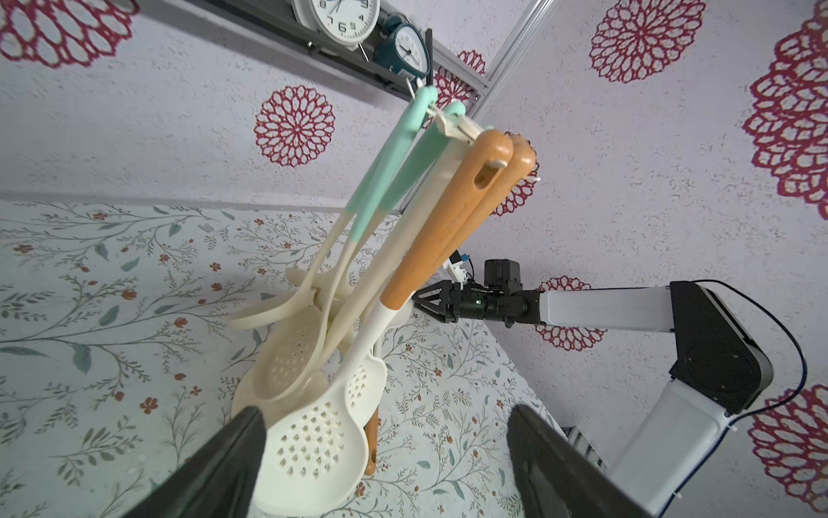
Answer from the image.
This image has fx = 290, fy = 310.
In the end effector frame, the vertical misalignment between the approach axis and the brown handle at pixel 475,175 is 5.4 centimetres up.
Centering the claw on the wooden handle at pixel 522,164 means moving it 7.3 centimetres to the right and 5.8 centimetres up.
Measured sideways from the fingers, the position of the brown handle at pixel 475,175 is 4.4 centimetres to the right.
The range from the camera to the brown handle at pixel 475,175 is 15.5 centimetres.
